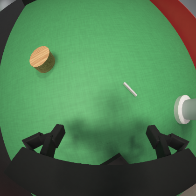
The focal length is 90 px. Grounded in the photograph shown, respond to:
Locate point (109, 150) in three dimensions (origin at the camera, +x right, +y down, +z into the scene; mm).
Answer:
(24, 117, 185)

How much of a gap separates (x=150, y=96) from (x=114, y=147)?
14.8cm

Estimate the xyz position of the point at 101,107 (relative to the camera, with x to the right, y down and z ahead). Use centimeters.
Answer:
(0.7, 1.9, 19.6)

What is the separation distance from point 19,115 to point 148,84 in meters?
0.342

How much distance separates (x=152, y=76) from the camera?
0.691 feet

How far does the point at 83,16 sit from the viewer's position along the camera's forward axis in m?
0.226

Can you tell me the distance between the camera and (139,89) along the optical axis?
205mm

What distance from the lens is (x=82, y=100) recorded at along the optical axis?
0.642ft

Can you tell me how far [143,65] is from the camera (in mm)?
213

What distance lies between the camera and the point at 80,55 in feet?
0.681

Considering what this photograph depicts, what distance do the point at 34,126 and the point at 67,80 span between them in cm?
13.7

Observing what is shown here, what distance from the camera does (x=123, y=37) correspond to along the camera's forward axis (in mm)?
221

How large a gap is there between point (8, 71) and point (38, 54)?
15.4 cm

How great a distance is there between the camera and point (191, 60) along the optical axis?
0.235 m

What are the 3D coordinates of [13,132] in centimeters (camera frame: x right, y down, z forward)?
(-23.9, 10.1, 17.5)

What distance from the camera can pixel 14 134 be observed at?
0.175m

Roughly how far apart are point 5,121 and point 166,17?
0.848 meters

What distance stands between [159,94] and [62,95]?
23.6 centimetres
